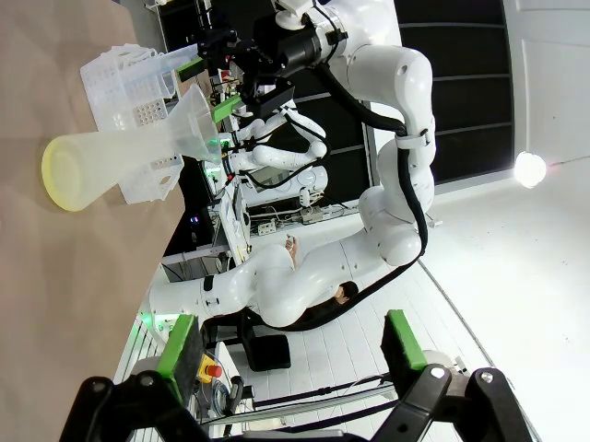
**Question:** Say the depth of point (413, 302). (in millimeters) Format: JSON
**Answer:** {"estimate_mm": 3215}

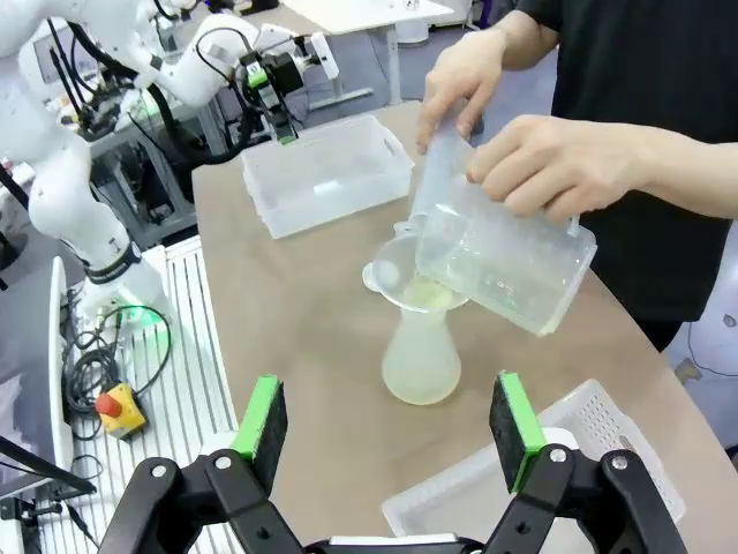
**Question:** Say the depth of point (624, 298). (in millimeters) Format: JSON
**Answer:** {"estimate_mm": 600}

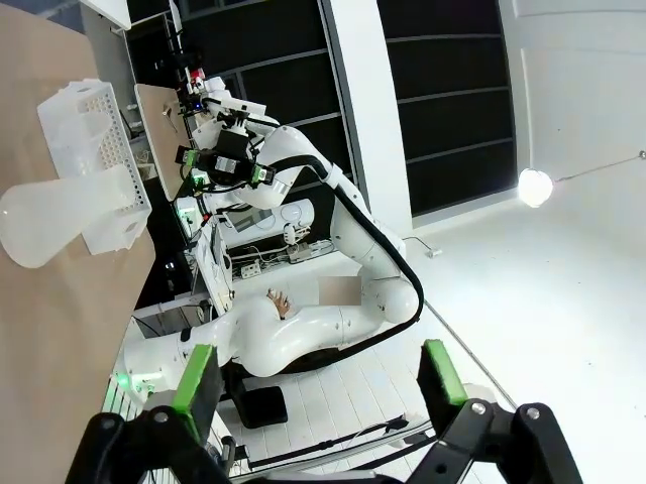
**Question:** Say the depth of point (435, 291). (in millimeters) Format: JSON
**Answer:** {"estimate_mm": 3829}

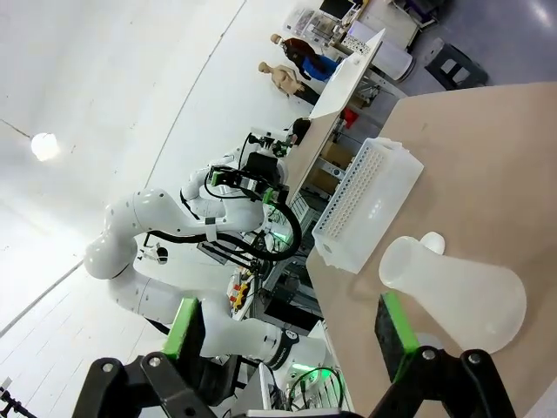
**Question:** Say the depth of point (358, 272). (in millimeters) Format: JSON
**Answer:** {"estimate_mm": 646}

